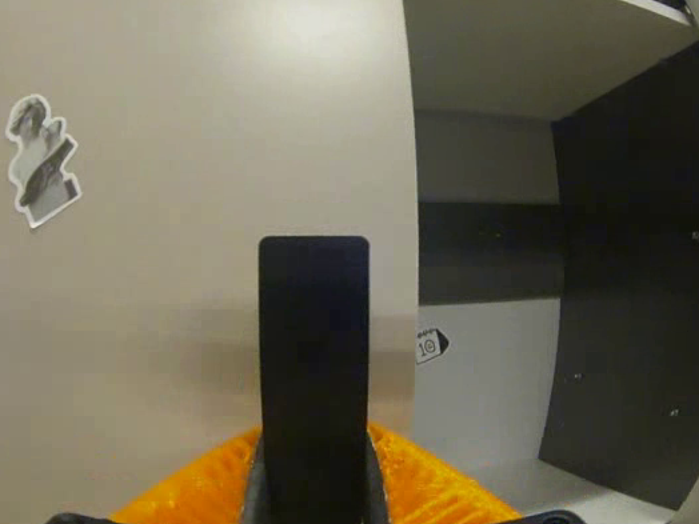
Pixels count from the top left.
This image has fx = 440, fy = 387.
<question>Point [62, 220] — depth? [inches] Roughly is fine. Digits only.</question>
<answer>5</answer>
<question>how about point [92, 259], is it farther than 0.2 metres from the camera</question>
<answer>nope</answer>
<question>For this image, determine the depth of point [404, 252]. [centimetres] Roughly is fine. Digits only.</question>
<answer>14</answer>
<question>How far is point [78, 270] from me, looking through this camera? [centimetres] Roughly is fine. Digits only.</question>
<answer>13</answer>
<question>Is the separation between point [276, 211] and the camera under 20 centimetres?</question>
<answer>yep</answer>
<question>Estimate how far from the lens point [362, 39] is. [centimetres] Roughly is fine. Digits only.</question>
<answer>14</answer>
